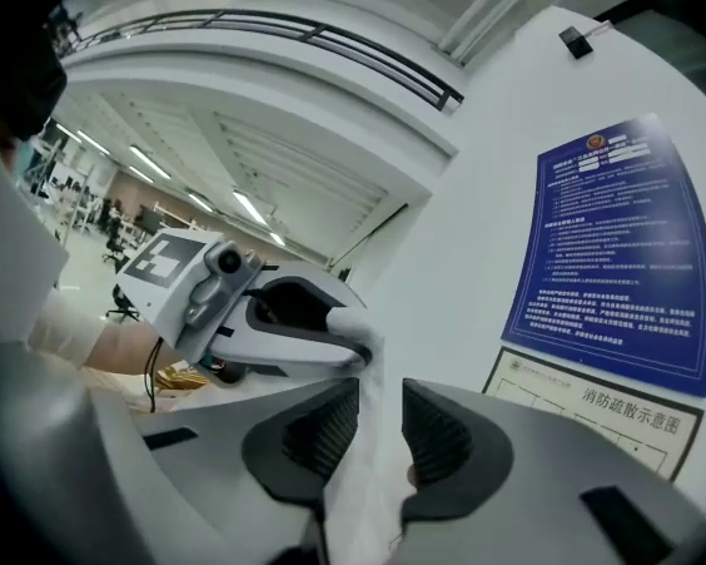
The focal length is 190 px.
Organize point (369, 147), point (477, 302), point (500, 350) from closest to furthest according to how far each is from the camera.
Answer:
1. point (500, 350)
2. point (477, 302)
3. point (369, 147)

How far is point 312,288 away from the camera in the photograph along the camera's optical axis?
14.1 centimetres

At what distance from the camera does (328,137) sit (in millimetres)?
845

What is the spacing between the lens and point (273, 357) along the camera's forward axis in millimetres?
103

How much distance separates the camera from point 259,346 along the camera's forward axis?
0.11 m

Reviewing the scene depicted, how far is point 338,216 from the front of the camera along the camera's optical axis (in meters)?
2.55

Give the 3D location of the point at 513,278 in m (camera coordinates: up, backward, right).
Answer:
(0.008, -0.277, 0.294)

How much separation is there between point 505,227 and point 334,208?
7.421 feet

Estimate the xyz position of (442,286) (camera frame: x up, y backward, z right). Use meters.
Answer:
(-0.010, -0.492, 0.249)

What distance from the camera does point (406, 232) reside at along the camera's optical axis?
1.04 metres

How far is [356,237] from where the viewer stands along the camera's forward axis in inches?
107.15

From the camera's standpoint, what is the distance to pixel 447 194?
28.42 inches

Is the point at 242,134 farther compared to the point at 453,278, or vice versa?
the point at 242,134

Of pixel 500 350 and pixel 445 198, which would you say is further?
pixel 445 198

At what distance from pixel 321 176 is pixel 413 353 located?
185.0 cm

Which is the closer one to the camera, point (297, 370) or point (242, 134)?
point (297, 370)

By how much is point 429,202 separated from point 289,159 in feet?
4.93

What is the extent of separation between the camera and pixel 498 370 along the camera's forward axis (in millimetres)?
235

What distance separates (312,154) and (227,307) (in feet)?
5.80

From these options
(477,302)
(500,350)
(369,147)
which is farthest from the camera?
(369,147)

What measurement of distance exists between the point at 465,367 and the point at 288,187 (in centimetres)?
263.9

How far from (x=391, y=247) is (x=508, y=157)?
83.5 centimetres

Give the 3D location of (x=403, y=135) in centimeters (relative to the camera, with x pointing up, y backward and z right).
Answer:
(79.5, -85.3, 25.2)
